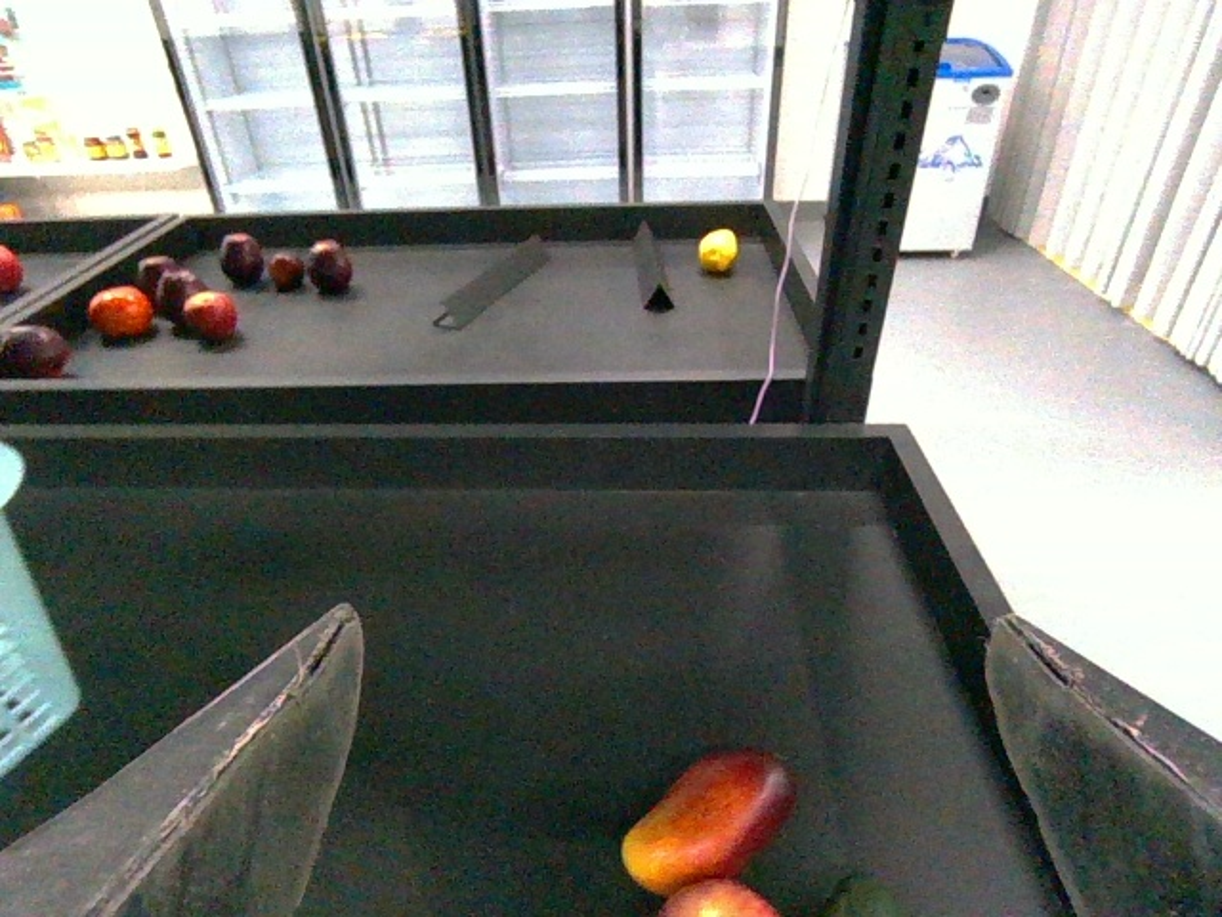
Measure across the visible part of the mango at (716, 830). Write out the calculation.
True span ≈ 6.3 cm
Endpoints: (672, 787), (748, 862)
Span in the image = √((748 − 672)² + (862 − 787)²) = 107 px
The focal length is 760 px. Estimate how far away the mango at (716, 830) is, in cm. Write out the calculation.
Depth = focal length × true span / span in the image = 760 × 6.3 / 107 = 44.7 cm
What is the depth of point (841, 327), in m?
0.761
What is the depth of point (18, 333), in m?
1.012
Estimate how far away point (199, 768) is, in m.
0.069
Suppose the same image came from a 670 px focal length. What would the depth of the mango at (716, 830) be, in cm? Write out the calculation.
Depth = focal length × true span / span in the image = 670 × 6.3 / 107 = 39.4 cm
